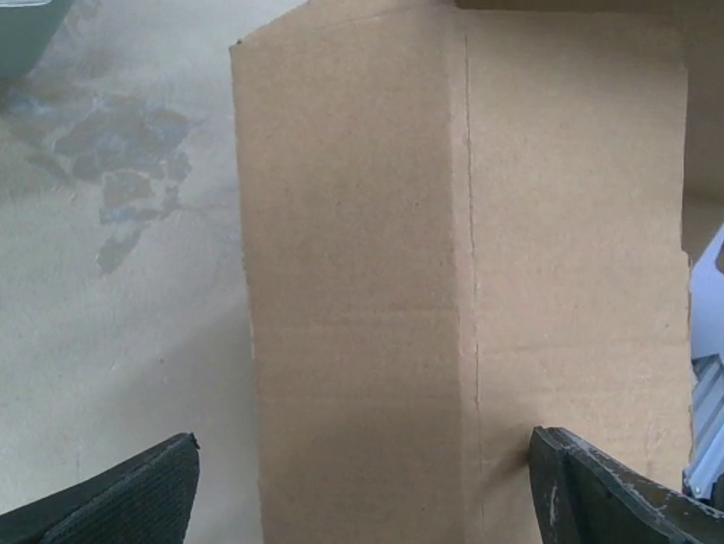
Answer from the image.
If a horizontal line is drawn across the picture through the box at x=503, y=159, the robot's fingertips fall below it.
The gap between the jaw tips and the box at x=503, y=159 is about 75 mm.
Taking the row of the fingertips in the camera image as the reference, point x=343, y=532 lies below it.
